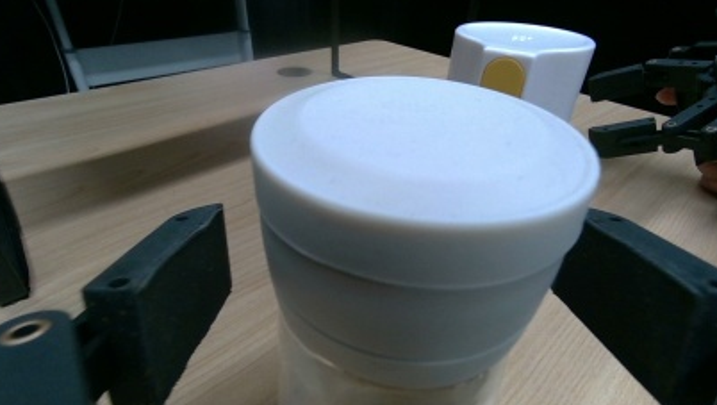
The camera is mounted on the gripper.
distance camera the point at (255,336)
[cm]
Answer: 14.3 centimetres.
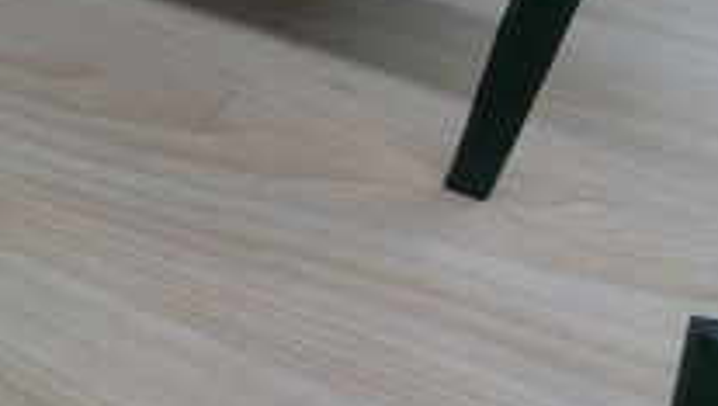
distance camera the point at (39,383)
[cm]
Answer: 9.8 centimetres.
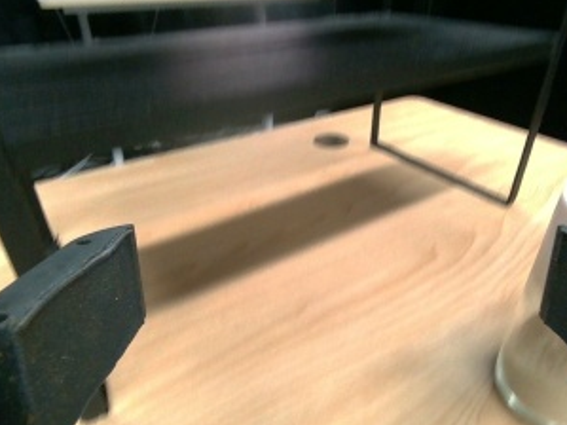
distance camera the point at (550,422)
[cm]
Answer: 16.6 centimetres.
